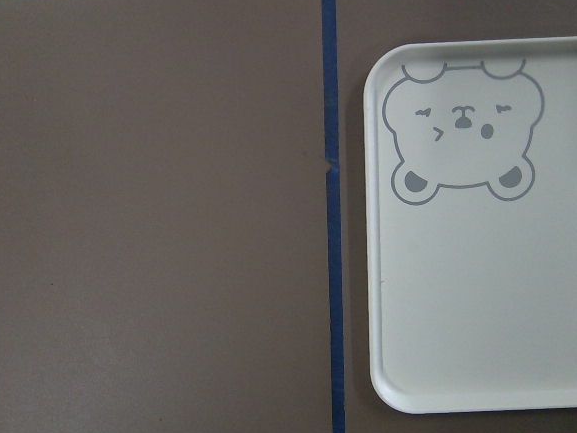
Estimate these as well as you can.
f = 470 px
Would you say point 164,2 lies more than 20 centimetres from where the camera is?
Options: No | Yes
Yes
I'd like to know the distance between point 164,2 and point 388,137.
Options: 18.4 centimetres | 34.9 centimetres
18.4 centimetres
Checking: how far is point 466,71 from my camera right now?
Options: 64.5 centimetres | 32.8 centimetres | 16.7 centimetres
32.8 centimetres
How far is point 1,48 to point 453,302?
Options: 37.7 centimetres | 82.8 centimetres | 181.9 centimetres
37.7 centimetres
